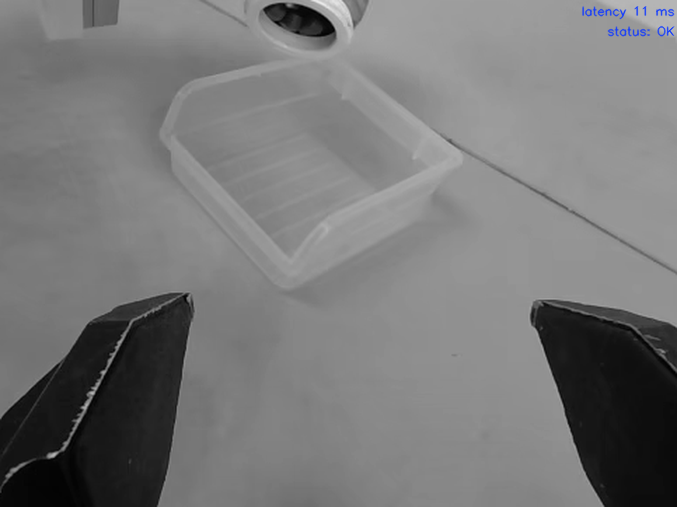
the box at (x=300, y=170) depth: 28.5 centimeters
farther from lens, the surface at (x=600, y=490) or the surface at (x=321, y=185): the surface at (x=321, y=185)
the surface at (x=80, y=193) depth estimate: 23.8 centimeters
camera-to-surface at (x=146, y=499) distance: 7.5 centimeters
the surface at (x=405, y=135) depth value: 31.3 centimeters
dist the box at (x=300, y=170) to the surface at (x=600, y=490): 22.5 centimeters
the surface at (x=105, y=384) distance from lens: 6.4 centimeters
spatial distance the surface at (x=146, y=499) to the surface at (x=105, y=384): 2.1 centimeters
